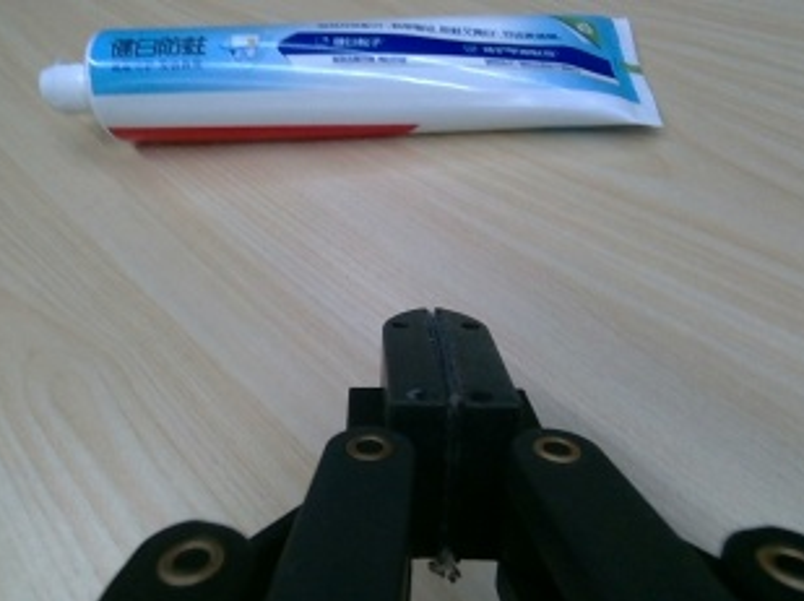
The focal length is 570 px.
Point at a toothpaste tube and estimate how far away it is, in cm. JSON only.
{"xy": [417, 74], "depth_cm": 18.0}
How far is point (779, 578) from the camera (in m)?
0.05
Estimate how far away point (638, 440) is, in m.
0.13
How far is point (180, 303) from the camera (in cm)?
17.0
